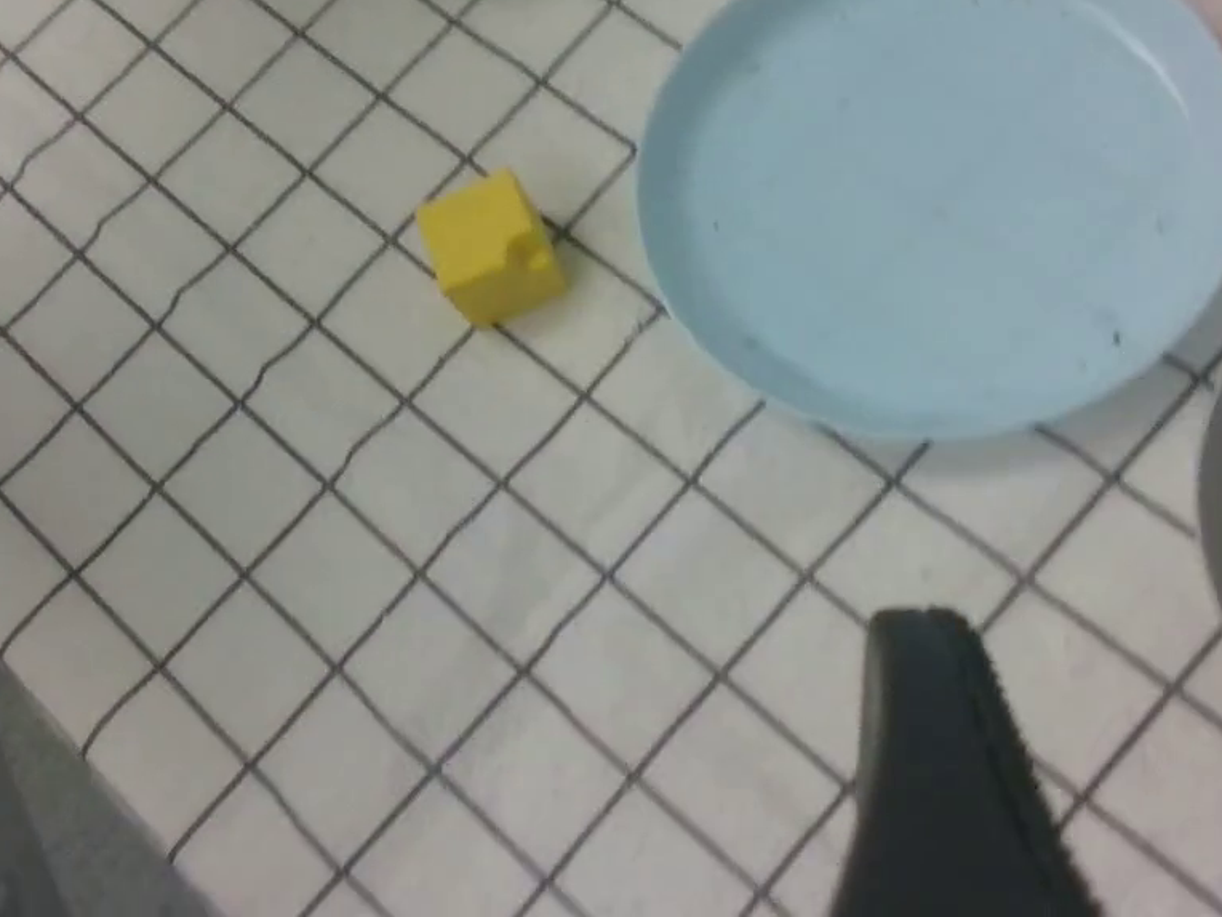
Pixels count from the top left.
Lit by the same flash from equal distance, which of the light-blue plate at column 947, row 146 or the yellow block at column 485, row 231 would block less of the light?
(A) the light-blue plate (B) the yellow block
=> (B) the yellow block
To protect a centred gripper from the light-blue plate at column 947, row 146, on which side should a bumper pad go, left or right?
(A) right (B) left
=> (A) right
